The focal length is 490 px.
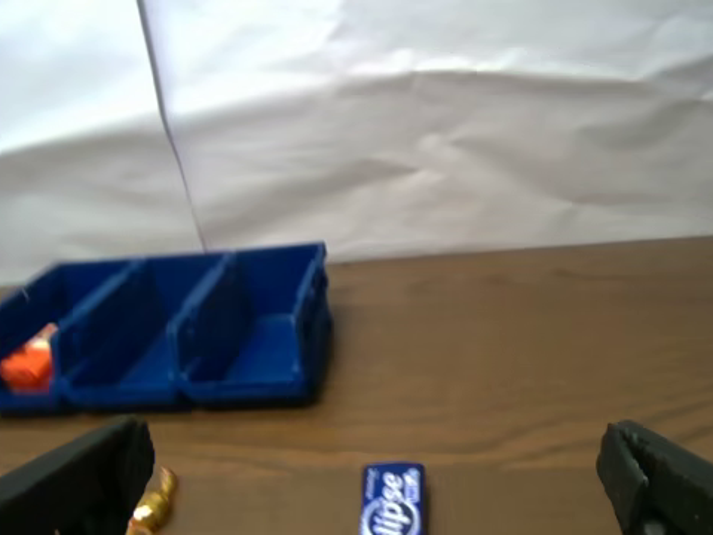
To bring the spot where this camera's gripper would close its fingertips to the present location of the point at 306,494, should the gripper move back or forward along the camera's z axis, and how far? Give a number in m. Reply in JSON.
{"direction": "forward", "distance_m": 0.219}

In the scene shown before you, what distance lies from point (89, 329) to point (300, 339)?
19.1cm

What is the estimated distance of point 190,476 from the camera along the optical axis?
34.4cm

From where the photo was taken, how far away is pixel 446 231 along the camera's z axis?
60.1cm

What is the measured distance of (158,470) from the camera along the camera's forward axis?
9.2 centimetres

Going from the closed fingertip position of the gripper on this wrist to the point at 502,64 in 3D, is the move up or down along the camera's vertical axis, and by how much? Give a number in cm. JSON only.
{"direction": "up", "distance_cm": 24.9}

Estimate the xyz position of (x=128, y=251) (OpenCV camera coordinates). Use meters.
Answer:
(-0.304, -0.021, 0.664)

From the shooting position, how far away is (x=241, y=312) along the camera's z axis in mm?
490

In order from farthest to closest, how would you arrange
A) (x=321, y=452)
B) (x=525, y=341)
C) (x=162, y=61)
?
(x=162, y=61)
(x=525, y=341)
(x=321, y=452)

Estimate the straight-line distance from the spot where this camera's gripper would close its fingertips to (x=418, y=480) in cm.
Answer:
21.4

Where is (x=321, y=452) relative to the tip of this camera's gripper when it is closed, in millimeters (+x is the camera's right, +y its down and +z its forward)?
(-30, 101, 249)

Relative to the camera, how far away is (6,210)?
26.09 inches

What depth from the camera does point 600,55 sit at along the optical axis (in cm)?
50.2

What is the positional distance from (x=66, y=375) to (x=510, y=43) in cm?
52.3

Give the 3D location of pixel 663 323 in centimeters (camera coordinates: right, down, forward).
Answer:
(28.3, 5.1, 43.2)

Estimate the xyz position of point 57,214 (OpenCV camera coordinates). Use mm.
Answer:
(-392, -69, 654)

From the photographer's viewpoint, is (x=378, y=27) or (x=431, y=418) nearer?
(x=431, y=418)

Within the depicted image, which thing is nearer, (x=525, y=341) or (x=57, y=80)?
(x=525, y=341)

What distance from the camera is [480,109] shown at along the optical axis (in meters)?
0.53

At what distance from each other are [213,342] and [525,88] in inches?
16.26

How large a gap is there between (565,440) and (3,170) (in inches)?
27.98

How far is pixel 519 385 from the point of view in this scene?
383mm

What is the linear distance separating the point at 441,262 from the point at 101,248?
453mm

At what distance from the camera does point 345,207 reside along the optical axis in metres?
0.60

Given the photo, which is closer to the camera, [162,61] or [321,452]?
[321,452]

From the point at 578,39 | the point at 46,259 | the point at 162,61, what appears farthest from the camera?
the point at 46,259

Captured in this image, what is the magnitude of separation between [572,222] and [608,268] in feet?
0.25
